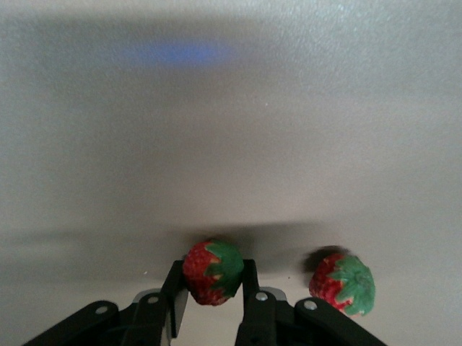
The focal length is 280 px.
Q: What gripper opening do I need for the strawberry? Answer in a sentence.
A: The strawberry is roughly 0.030 meters across.
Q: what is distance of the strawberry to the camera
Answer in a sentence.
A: The range from the camera to the strawberry is 0.135 meters.
